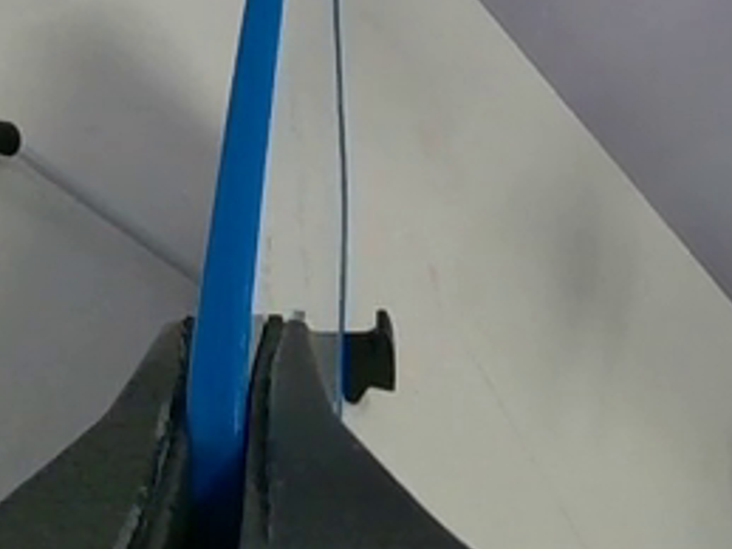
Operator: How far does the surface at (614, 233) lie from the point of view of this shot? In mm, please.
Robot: About 731 mm from the camera.
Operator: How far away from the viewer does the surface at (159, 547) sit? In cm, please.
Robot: 8.0 cm from the camera.
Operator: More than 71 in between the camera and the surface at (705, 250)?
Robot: No
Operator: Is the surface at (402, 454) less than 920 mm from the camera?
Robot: Yes
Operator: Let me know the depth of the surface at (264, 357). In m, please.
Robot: 0.127 m, roughly.
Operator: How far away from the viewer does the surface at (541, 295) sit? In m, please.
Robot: Around 0.598 m.
